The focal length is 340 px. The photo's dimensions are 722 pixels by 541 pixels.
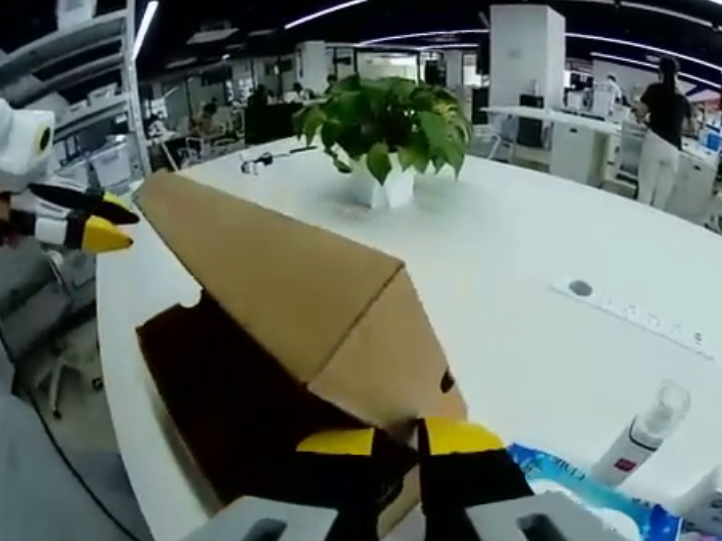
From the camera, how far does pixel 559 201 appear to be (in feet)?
2.33

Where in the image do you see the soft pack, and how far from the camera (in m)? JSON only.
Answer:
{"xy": [590, 492], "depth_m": 0.164}

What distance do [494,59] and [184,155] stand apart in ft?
17.28

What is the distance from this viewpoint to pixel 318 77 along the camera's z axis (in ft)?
19.48

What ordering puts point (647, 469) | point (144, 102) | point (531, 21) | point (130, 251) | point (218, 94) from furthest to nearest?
point (218, 94) > point (144, 102) > point (531, 21) > point (130, 251) > point (647, 469)

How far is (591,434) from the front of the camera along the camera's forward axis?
9.27 inches

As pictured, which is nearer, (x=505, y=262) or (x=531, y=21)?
(x=505, y=262)

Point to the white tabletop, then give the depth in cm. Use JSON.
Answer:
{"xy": [590, 356], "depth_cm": 31.5}

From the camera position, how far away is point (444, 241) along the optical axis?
0.58 metres

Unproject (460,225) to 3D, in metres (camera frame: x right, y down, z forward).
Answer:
(0.192, -0.087, 0.628)

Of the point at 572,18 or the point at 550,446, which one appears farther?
the point at 572,18

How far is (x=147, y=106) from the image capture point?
486.0 centimetres

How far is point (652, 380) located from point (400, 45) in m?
7.05

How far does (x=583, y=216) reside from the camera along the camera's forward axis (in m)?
0.64

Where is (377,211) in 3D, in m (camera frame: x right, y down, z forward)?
(0.035, -0.127, 0.718)

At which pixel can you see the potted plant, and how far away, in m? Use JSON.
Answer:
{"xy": [390, 133], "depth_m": 0.603}

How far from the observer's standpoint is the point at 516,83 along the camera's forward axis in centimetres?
432.7

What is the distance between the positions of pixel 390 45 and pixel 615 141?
4977mm

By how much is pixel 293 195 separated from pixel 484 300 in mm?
611

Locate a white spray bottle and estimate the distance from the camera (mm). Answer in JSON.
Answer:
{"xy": [638, 436], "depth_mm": 148}

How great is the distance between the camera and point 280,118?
2660 mm
